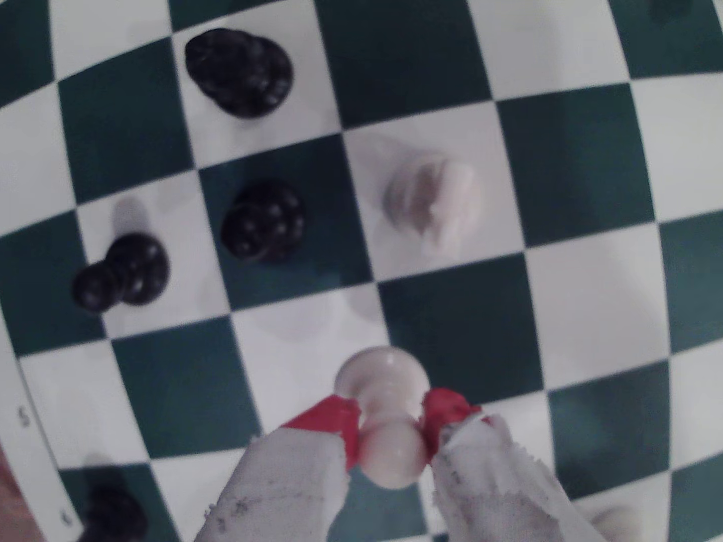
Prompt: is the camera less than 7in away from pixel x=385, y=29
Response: yes

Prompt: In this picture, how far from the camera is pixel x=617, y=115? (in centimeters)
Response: 14.0cm

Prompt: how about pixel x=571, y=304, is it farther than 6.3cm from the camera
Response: yes

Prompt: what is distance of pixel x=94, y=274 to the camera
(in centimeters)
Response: 12.5cm

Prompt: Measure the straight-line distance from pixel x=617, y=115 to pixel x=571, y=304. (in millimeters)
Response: 50mm

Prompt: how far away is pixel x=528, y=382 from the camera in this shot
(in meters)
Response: 0.153m

